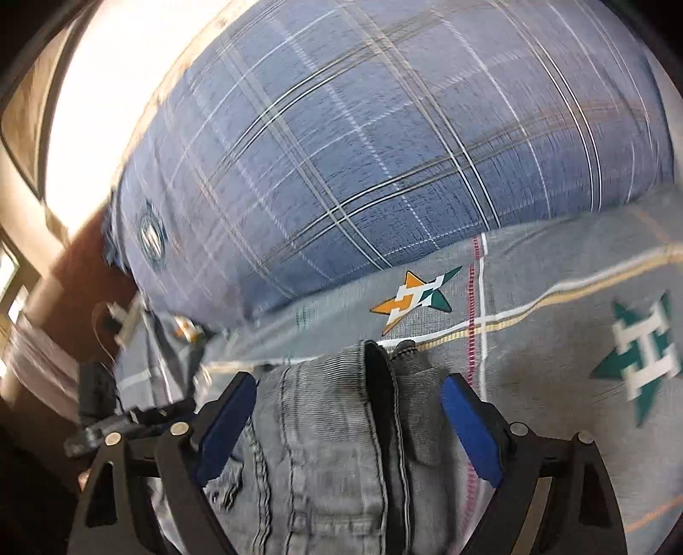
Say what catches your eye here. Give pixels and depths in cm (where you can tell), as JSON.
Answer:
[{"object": "bright window", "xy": [106, 107]}, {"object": "pants", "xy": [332, 435], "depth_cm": 16.4}]

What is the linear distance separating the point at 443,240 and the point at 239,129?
0.971ft

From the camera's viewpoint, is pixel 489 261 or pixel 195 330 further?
pixel 195 330

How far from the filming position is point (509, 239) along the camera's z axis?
238 mm

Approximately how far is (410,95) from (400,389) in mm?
269

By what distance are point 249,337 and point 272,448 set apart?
0.26 meters

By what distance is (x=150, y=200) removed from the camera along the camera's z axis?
0.38m

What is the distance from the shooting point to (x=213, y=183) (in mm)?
325

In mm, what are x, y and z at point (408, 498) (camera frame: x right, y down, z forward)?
(41, 131, 131)

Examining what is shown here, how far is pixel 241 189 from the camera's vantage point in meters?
0.32

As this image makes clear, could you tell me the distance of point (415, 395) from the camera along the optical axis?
0.568 ft

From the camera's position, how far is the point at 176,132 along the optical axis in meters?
0.29

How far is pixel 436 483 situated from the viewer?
13.6cm

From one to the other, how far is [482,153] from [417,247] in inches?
5.44

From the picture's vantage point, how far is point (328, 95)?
22.2 centimetres

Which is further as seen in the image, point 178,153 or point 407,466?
point 178,153

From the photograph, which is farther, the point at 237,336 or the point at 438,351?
the point at 237,336

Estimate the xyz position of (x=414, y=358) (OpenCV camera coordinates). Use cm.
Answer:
(5.5, 4.9, 20.3)
